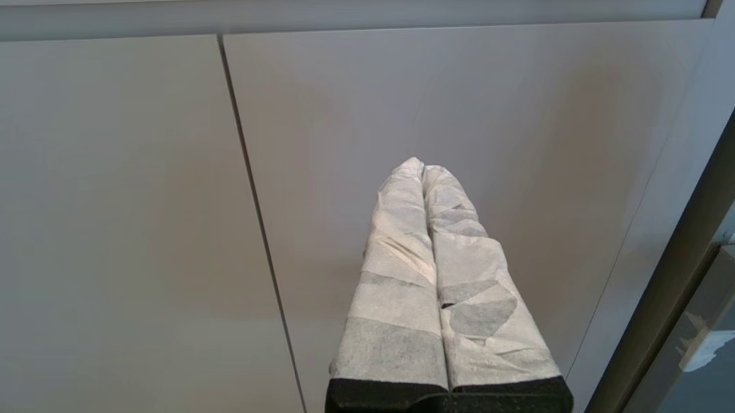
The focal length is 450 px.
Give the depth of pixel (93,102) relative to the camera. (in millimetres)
433mm
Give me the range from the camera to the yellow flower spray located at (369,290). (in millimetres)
yellow flower spray not found
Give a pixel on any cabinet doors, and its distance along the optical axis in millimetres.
(457,123), 474mm
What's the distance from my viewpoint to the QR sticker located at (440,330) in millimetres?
not visible
